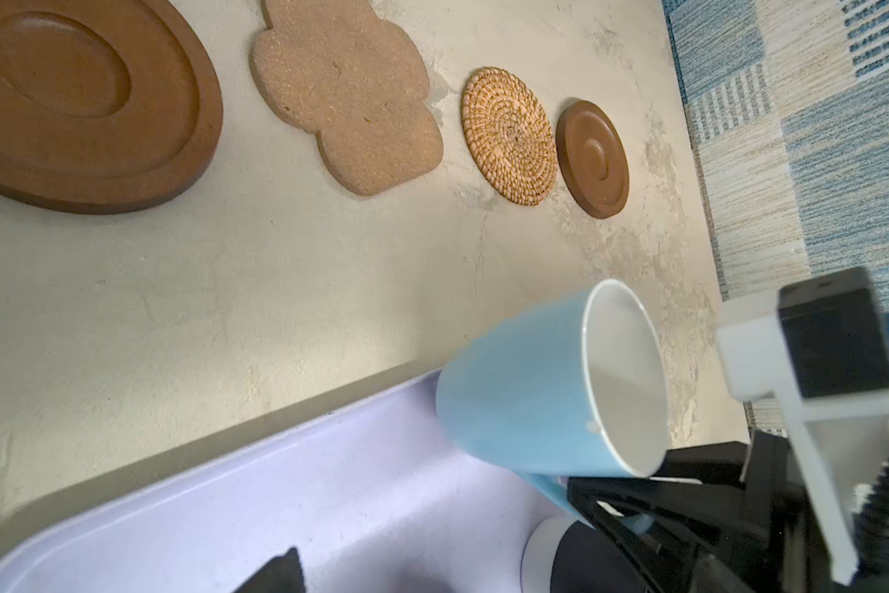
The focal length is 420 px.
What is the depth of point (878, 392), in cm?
12.8
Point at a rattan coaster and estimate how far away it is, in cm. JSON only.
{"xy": [508, 131], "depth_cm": 35.1}
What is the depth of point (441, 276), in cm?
29.5
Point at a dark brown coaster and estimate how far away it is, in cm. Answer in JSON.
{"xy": [591, 155], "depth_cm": 42.3}
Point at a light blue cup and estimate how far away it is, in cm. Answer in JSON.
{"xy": [549, 399], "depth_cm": 17.5}
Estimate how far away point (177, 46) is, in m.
0.198
